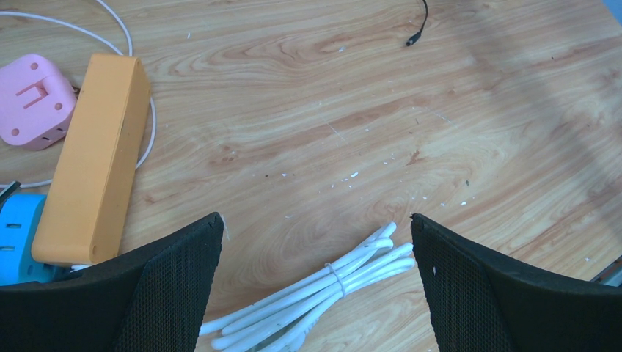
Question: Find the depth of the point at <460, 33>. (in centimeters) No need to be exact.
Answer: 42

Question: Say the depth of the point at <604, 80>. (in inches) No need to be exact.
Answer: 19

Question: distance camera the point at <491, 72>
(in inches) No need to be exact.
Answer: 16

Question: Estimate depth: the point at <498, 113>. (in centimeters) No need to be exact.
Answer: 39

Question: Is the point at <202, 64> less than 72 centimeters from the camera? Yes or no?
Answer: yes

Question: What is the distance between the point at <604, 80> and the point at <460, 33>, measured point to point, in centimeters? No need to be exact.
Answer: 25

